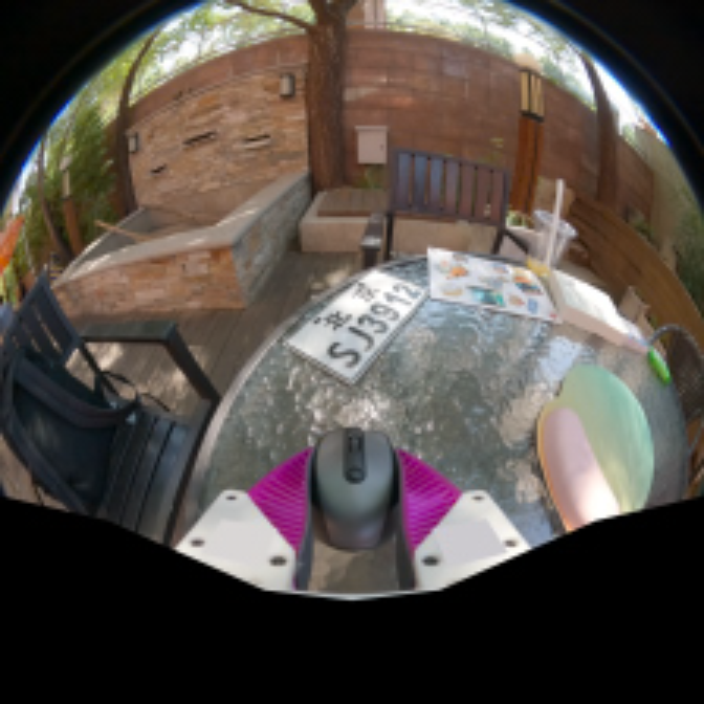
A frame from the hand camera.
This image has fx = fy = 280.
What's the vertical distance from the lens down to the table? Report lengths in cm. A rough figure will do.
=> 20cm
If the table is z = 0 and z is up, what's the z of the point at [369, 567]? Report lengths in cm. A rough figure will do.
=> 0cm
